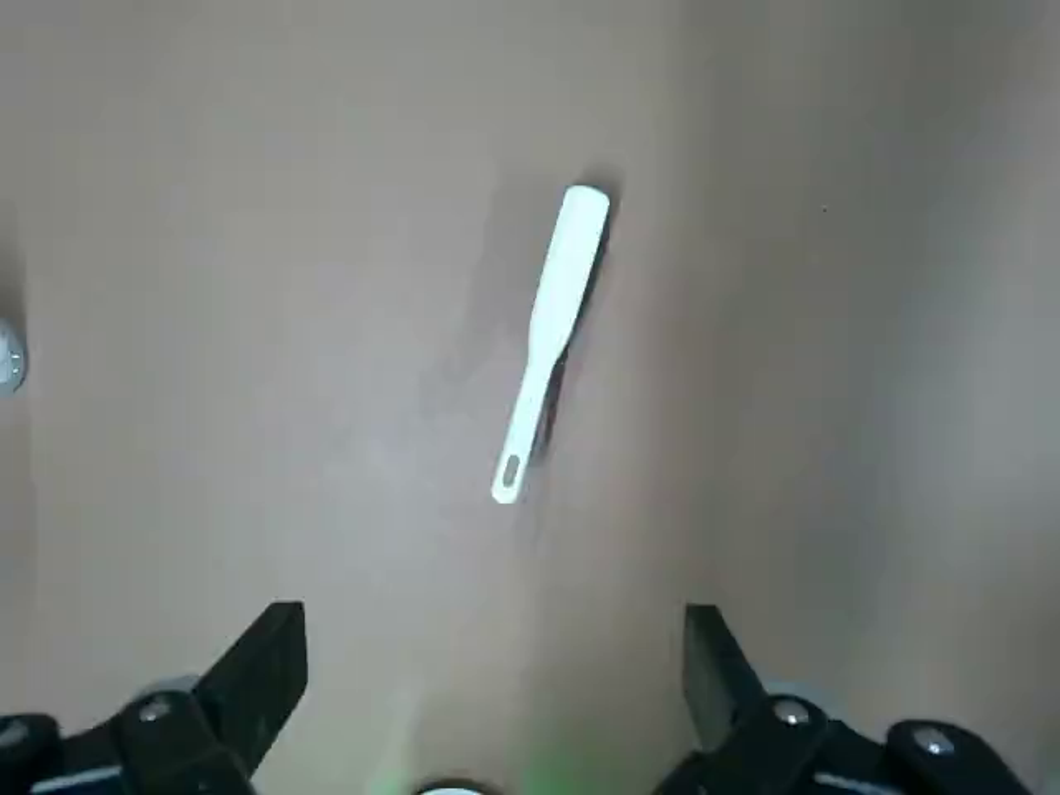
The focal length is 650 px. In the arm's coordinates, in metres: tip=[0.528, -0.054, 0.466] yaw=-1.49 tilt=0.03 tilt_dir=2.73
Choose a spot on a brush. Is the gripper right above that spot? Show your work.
Brush: pixel (550, 340)
Going straight down, the gripper lands at: (537, 394)
Error right in the image ≈ 0.012 m
Error up in the image ≈ 0.047 m
Image right, in the arm's axes = (cos(yaw), sin(yaw)) = (cos(-1.49), sin(-1.49)) = (0.081, -0.997)
Image up, in the arm's axes = (-sin(yaw), cos(yaw)) = (0.997, 0.081)
Move = error right × image right + error up × image up = 0.012 × (0.081, -0.997) + 0.047 × (0.997, 0.081) = (0.048, -0.008) m
New position = tip + move = (0.528, -0.054) + (0.048, -0.008) = (0.576, -0.062) m
Distance to move = √(0.048² + (-0.008)²) = 0.049 m
Lined up (within 0.02 m)? 0.049 ≥ 0.02, so no
